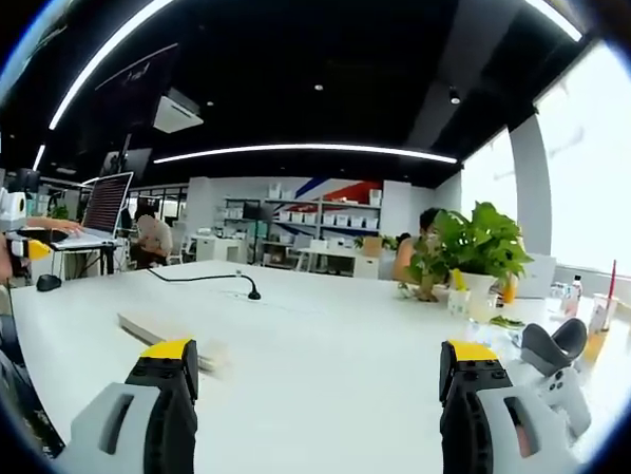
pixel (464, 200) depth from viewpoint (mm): 3410
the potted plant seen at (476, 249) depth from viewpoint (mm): 550
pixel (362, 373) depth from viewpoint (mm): 279
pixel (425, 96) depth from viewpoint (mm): 2100
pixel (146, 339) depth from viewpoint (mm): 252
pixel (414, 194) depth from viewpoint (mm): 5004
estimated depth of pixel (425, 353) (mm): 333
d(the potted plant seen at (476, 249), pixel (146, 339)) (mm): 832
